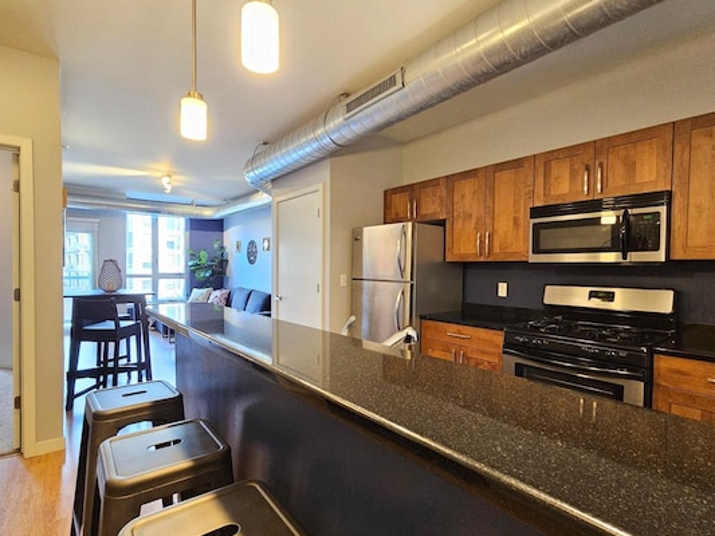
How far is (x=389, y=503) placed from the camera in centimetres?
84

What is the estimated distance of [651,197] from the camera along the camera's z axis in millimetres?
2293

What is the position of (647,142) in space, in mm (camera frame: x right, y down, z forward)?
(1638, -705, 2331)

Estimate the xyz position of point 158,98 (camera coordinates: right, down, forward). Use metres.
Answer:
(-1.54, -1.30, 3.10)

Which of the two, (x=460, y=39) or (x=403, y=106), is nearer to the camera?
(x=460, y=39)

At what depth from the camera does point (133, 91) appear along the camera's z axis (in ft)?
9.80

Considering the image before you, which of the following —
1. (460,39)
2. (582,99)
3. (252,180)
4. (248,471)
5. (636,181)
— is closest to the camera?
(248,471)

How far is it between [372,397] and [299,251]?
3.42 meters

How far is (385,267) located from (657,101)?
2.07m

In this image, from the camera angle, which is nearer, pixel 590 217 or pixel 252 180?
pixel 590 217

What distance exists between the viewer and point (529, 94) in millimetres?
2952

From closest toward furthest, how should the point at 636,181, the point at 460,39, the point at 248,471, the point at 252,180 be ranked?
the point at 248,471 < the point at 460,39 < the point at 636,181 < the point at 252,180

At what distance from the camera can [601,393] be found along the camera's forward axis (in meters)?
2.11

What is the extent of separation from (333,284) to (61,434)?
230 cm

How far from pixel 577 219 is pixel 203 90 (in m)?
2.71

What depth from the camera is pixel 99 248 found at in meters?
7.77

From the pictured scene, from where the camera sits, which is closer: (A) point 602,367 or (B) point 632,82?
(A) point 602,367

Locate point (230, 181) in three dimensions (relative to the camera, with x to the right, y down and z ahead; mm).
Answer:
(-1928, -1294, 6040)

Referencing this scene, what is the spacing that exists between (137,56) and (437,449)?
2.89 metres

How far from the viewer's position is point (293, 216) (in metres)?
4.25

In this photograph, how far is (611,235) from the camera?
2.44m

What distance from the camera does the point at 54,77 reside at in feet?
8.36

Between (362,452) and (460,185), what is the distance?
275 cm
